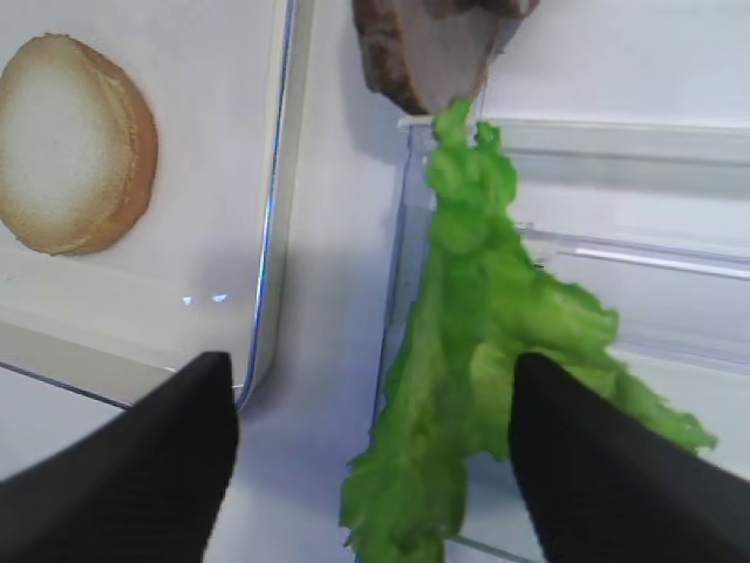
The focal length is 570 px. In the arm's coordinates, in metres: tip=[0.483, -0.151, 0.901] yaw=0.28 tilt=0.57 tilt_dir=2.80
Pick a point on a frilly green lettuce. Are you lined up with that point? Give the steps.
Frilly green lettuce: at (481, 305)
Where the gripper would land: (403, 367)
Offset right in the image ≈ 0.020 m
Offset up in the image ≈ 0.016 m
Image right, in the arm's axes = (cos(yaw), sin(yaw)) = (cos(0.28), sin(0.28)) = (0.961, 0.276)
Image up, in the arm's axes = (-sin(yaw), cos(yaw)) = (-0.276, 0.961)
Move = offset right × image right + offset up × image up = 0.020 × (0.961, 0.276) + 0.016 × (-0.276, 0.961) = (0.015, 0.021) m
Target = tip + move = (0.483, -0.151) + (0.015, 0.021) = (0.498, -0.130) m
Length of the move = √(0.015² + 0.021²) = 0.026 m
Lined up (within 0.02 m)? 0.026 ≥ 0.02, so no
